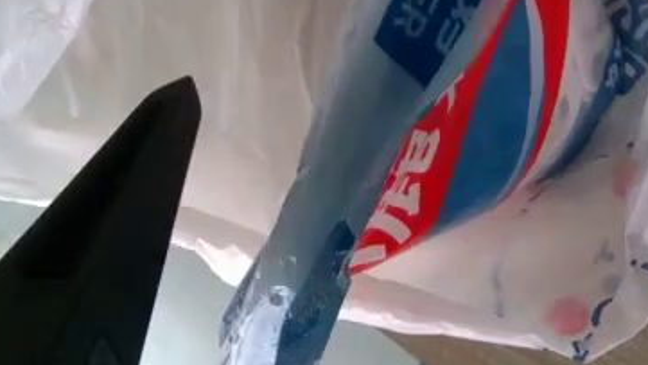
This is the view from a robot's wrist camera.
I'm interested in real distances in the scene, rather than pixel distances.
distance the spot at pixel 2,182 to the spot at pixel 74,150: 2.5 centimetres
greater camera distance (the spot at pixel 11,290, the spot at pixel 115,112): the spot at pixel 115,112
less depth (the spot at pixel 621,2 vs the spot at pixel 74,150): the spot at pixel 621,2
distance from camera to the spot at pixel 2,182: 21.8 centimetres
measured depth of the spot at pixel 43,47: 19.0 centimetres
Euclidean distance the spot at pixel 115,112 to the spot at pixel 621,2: 18.6 centimetres
